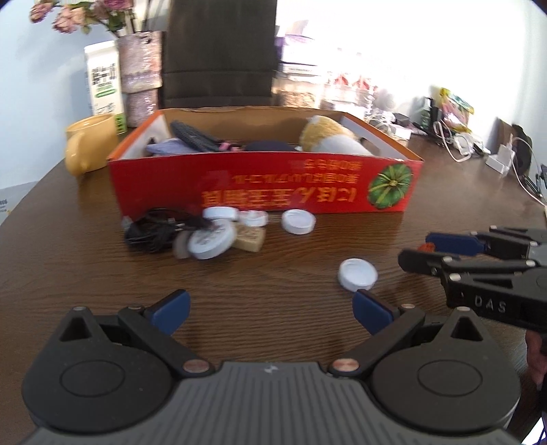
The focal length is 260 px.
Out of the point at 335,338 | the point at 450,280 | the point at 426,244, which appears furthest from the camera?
the point at 426,244

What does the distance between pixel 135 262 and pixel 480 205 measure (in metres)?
0.51

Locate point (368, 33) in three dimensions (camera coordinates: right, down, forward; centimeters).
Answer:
(28.4, -57.3, 54.9)

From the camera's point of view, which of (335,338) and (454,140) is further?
(454,140)

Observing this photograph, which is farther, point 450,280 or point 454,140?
point 454,140

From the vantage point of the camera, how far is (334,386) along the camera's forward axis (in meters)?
0.05

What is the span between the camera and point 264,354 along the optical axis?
0.14 meters

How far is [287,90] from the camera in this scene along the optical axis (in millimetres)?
544

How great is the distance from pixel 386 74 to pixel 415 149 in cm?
30.0

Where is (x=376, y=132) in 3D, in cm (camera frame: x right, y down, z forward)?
(15.3, -13.9, 33.1)

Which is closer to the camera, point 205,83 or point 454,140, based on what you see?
point 205,83

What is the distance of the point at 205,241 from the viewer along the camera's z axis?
198mm

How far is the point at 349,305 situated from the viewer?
0.585ft

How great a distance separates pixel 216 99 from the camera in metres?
0.53

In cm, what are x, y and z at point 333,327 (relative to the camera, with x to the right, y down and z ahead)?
(4.2, 6.8, 16.2)

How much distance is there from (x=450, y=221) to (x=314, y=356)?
27.3 cm

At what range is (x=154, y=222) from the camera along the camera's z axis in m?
0.21

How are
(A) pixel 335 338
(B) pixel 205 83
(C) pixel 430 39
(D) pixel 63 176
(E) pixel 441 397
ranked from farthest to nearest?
(C) pixel 430 39 > (B) pixel 205 83 > (D) pixel 63 176 > (A) pixel 335 338 > (E) pixel 441 397

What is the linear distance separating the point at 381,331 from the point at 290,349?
88mm

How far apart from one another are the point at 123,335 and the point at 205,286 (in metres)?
0.10

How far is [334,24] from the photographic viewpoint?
1.731ft

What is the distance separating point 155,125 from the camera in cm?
32.8

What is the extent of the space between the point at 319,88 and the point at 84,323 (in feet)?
2.08
